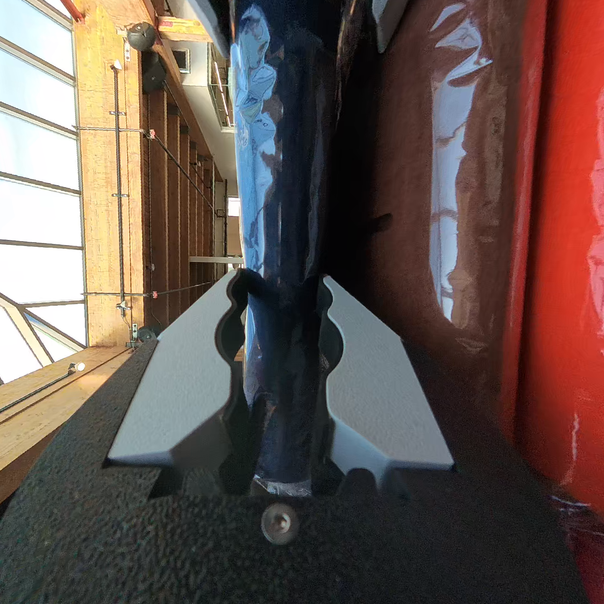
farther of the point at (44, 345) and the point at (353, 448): The point at (44, 345)
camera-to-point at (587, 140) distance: 0.106 metres
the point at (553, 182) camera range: 0.114 metres
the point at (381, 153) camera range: 0.139 metres
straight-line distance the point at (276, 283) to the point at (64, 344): 5.751 metres
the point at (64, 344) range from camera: 4.479 metres
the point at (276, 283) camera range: 0.125 metres
